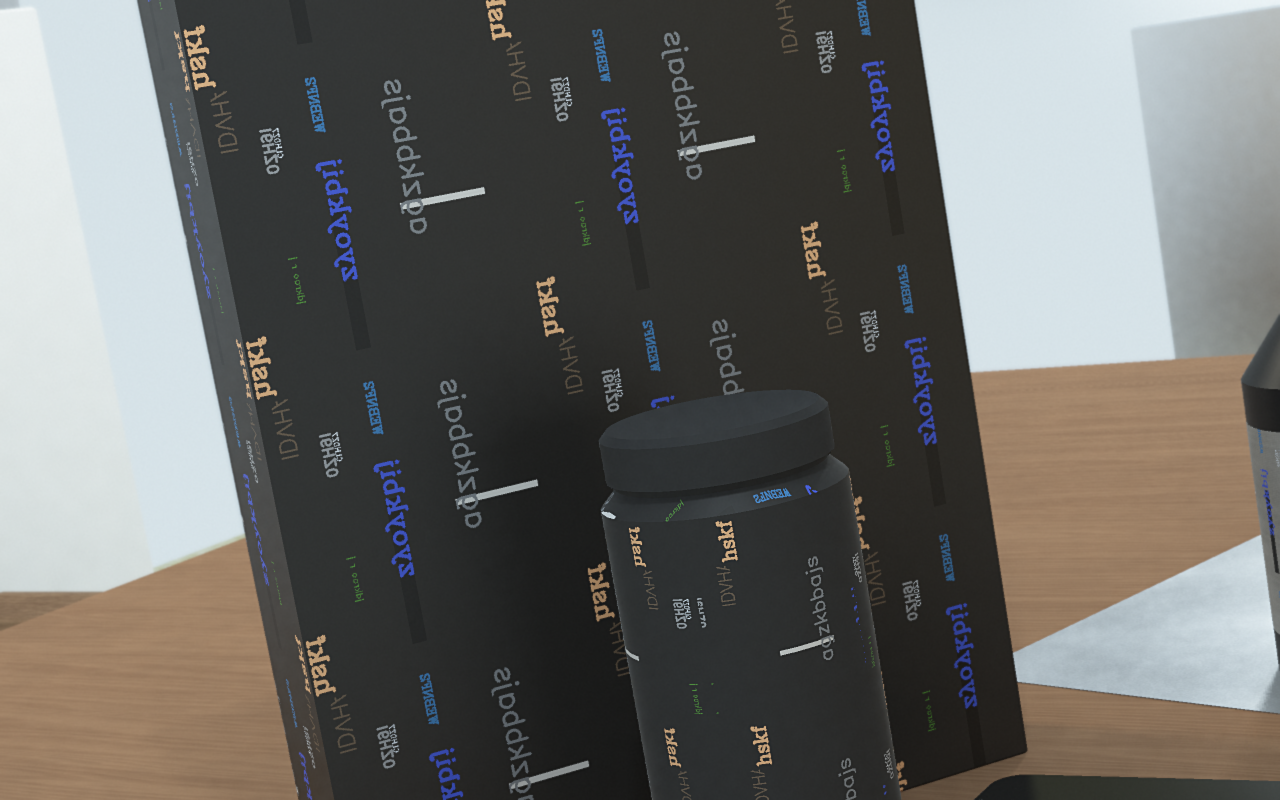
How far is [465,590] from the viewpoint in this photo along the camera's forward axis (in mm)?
635

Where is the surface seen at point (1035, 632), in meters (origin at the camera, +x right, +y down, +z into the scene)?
(0.148, 0.087, 0.840)

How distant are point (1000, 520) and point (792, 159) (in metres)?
0.404

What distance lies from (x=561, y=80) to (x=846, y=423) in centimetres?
13.5

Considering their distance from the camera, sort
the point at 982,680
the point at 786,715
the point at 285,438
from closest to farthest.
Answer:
1. the point at 786,715
2. the point at 285,438
3. the point at 982,680

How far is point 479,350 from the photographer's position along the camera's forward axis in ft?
2.072

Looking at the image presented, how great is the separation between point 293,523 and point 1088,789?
239 millimetres

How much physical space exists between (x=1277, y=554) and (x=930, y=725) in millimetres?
129

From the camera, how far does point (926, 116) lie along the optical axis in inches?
26.69

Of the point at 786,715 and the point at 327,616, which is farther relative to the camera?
the point at 327,616

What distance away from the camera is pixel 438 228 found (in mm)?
624

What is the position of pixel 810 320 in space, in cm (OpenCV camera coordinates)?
(5.1, -2.4, 66.9)

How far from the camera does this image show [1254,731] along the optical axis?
69.3 centimetres

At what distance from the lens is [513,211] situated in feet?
2.073

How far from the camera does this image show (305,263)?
611mm

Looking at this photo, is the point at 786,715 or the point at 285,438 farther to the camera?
the point at 285,438

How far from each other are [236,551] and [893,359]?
67.2 centimetres

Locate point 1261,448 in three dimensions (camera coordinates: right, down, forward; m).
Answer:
(0.199, 0.016, 0.720)

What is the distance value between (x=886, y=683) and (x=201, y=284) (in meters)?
0.238

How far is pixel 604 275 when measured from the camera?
64.4 centimetres

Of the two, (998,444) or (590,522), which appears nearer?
(590,522)

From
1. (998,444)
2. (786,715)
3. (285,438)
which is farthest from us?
(998,444)

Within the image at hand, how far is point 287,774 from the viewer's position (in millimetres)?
824
